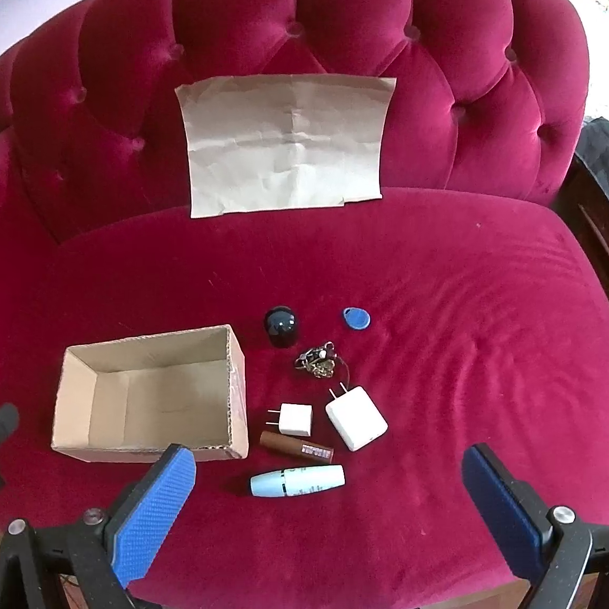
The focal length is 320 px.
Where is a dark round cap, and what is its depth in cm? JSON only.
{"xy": [282, 326], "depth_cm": 33.6}
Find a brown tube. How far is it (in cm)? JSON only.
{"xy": [296, 446], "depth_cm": 30.9}
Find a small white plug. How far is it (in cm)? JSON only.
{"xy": [296, 419], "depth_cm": 31.3}
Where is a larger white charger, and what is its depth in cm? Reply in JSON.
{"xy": [357, 418], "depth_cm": 31.0}
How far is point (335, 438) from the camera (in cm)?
32.2
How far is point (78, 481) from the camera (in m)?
0.291
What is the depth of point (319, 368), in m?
0.347
